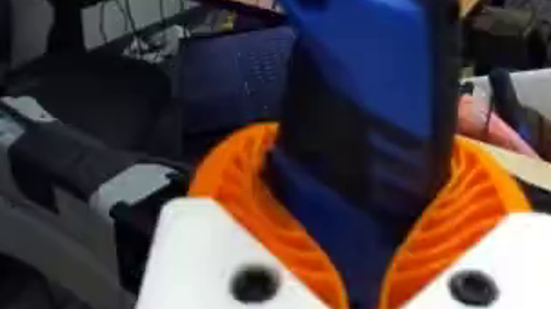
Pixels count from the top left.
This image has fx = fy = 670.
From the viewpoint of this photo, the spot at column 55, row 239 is 51 cm away.
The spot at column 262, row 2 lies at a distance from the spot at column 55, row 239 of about 116 cm.
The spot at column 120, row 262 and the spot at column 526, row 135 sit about 81 cm from each other.
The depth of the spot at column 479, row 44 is 267 cm.
